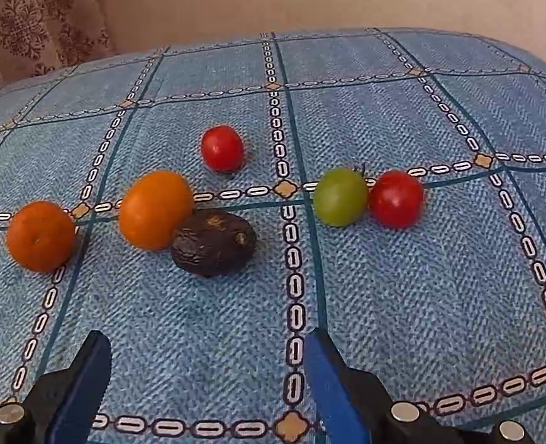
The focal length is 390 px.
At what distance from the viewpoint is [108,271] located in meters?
0.18

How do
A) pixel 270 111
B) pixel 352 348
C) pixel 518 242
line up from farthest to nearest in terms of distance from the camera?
1. pixel 270 111
2. pixel 518 242
3. pixel 352 348

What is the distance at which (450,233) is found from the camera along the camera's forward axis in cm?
18.3

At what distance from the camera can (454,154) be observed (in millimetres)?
222

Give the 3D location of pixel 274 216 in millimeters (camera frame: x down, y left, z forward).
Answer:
(-3, -1, 205)

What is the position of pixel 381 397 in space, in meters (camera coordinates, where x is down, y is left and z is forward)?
(0.041, -0.027, 0.084)

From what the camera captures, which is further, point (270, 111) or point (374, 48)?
point (374, 48)

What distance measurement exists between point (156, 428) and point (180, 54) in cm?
37.5

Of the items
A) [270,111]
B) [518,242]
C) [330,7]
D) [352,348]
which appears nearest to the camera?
[352,348]

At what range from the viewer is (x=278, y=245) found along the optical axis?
0.19 m

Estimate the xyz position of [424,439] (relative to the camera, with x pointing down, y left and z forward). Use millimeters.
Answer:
(44, -34, 68)

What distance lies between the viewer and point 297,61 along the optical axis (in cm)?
34.4

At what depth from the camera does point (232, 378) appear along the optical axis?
0.14 m

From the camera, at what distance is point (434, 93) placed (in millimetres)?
275

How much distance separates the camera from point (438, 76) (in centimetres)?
29.2

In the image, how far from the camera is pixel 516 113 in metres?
0.25

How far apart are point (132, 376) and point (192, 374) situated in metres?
0.03

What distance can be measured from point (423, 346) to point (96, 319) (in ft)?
0.48

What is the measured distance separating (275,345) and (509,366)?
0.10 meters

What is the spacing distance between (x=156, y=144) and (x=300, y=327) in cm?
16.2

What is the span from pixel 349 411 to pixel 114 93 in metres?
0.34

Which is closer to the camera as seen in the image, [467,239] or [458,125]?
[467,239]

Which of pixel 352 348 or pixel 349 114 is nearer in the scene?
pixel 352 348
